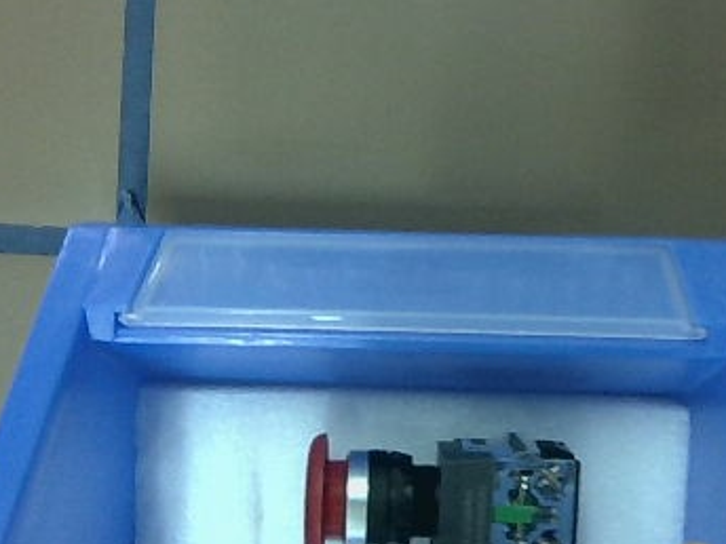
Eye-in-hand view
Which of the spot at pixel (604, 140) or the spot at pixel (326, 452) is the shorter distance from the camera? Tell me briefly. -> The spot at pixel (326, 452) sits closer.
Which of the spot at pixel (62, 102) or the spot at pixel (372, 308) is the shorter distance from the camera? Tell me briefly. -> The spot at pixel (372, 308) sits closer.
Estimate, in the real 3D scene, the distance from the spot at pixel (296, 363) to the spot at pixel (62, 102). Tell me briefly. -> 0.151 meters or so.
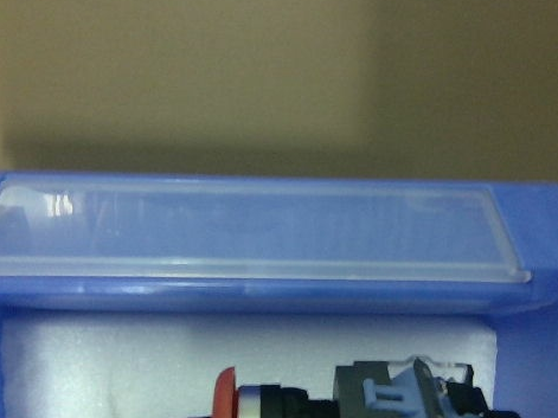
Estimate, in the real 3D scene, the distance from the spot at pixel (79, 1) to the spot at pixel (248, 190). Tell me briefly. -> 0.105 meters or so.
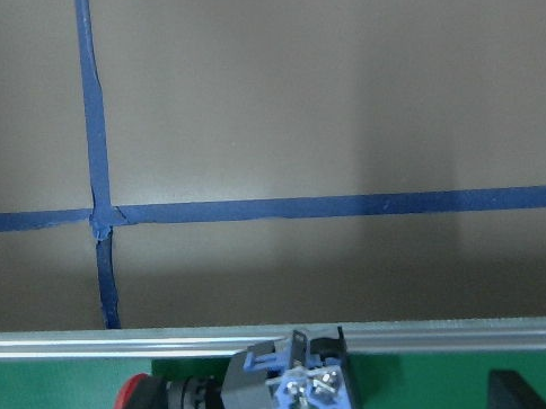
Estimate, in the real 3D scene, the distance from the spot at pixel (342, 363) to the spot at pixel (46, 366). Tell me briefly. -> 0.119 meters or so.
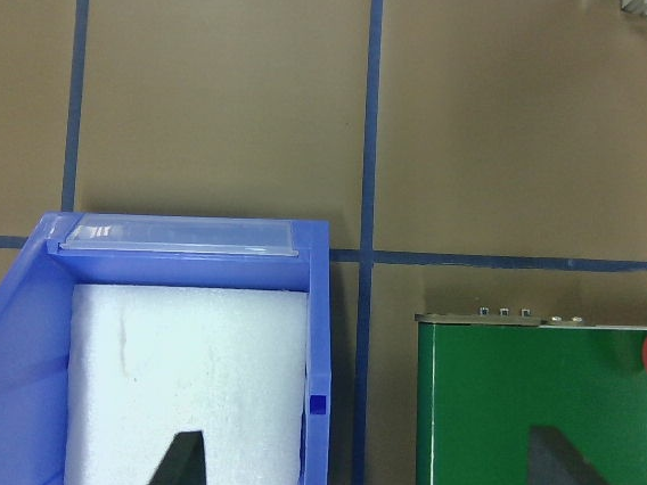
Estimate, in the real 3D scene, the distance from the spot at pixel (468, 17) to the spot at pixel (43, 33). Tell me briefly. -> 0.346 meters or so.
